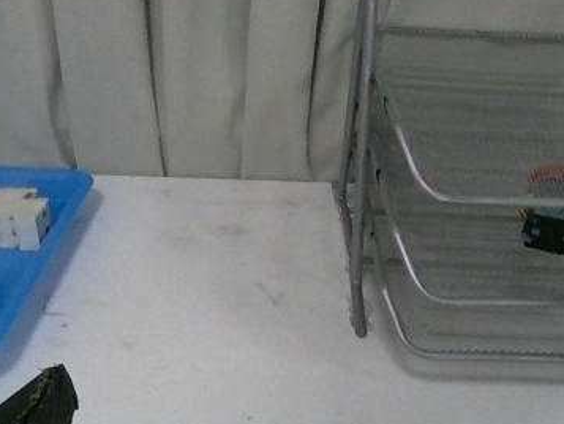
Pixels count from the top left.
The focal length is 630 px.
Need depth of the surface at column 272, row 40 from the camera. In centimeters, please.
Somewhere near 65.0 cm.
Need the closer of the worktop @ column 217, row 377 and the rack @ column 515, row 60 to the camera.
the worktop
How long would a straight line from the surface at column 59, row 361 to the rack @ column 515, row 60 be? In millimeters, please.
Close to 531 mm.
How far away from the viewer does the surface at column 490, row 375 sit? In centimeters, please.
Estimated at 47.9 cm.
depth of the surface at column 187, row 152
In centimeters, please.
That's 73.2 cm.
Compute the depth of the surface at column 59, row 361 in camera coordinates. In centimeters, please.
47.3 cm.
